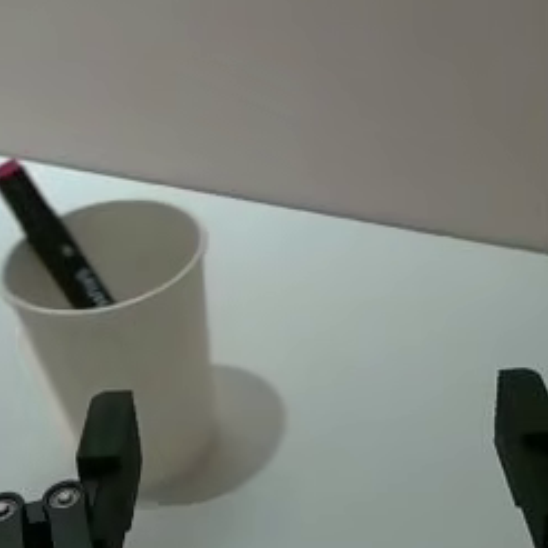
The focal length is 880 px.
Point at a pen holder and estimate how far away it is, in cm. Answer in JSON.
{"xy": [139, 344], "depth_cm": 34.9}
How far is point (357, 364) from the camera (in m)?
0.47
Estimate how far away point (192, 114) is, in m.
0.62
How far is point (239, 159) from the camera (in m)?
0.62
